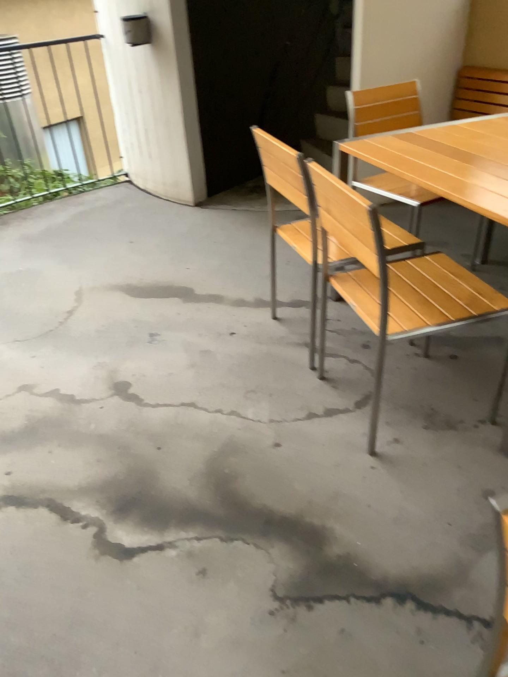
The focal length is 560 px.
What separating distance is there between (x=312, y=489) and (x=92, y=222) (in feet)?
8.70

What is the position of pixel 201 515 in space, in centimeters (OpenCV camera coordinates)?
(-15, 55, 166)

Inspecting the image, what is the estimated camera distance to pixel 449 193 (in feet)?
5.85

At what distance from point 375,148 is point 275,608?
168cm

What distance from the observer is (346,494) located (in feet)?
5.58

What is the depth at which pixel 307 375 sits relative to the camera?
221cm

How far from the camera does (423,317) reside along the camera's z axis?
1685 millimetres

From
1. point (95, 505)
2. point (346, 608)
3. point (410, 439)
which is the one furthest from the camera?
point (410, 439)

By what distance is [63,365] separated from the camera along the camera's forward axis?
2.36 meters

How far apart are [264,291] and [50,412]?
1201 mm

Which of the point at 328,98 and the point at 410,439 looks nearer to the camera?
the point at 410,439

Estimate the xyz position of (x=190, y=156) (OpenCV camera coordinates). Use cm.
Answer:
(-41, -116, 372)

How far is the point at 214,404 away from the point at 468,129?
5.11 ft

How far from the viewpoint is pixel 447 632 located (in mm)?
1335

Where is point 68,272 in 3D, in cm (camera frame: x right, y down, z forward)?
(-102, -33, 312)

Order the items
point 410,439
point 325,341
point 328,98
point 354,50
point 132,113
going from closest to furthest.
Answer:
1. point 410,439
2. point 325,341
3. point 354,50
4. point 132,113
5. point 328,98

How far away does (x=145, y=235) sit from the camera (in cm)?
350

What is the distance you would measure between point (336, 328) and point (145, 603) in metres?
1.37

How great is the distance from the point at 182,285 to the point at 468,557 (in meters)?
1.91

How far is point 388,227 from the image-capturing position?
187 cm

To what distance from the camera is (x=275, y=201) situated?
8.12 ft

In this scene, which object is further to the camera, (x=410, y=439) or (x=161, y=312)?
(x=161, y=312)

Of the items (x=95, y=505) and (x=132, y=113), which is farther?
(x=132, y=113)
